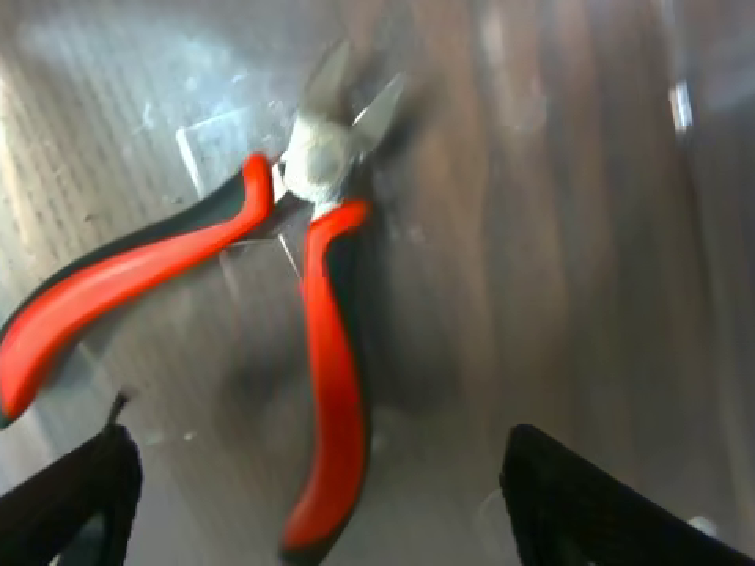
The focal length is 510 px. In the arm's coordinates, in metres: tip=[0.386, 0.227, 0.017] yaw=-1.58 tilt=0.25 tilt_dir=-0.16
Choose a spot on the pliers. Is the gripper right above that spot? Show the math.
Pliers: pixel (323, 315)
Where the gripper would land: (314, 422)
Gap right in the picture ~ 0.002 m
Gap up in the picture ~ 0.024 m
Picture right, in the arm's axes = (cos(yaw), sin(yaw)) = (cos(-1.58), sin(-1.58)) = (-0.009, -1.000)
Picture up, in the arm's axes = (-sin(yaw), cos(yaw)) = (1.000, -0.009)
Move = gap right * picture right + gap up * picture up = 0.002 * (-0.009, -1.000) + 0.024 * (1.000, -0.009) = (0.024, -0.002) m
Target = tip + move = (0.386, 0.227) + (0.024, -0.002) = (0.410, 0.225) m
Distance to move = sqrt(0.024**2 + (-0.002)**2) = 0.024 m
Lined up (within 0.02 m)? 0.024 >= 0.02, so no
